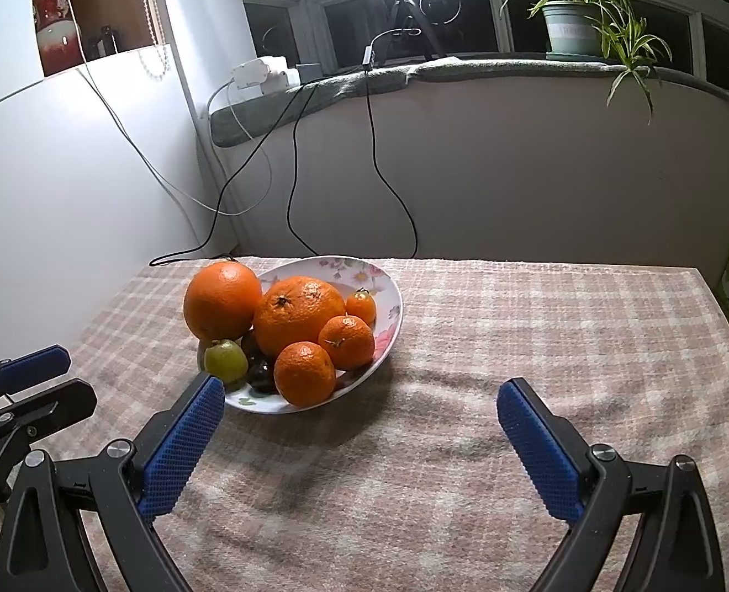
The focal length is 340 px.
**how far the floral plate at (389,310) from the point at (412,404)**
3.1 inches

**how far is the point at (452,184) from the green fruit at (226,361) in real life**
19.2 inches

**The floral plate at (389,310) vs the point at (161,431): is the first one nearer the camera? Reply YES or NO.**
NO

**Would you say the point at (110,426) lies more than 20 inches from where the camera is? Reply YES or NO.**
NO

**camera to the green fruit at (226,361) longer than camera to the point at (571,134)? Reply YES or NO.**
NO

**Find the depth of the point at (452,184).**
22.3 inches

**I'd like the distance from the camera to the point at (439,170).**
21.9 inches

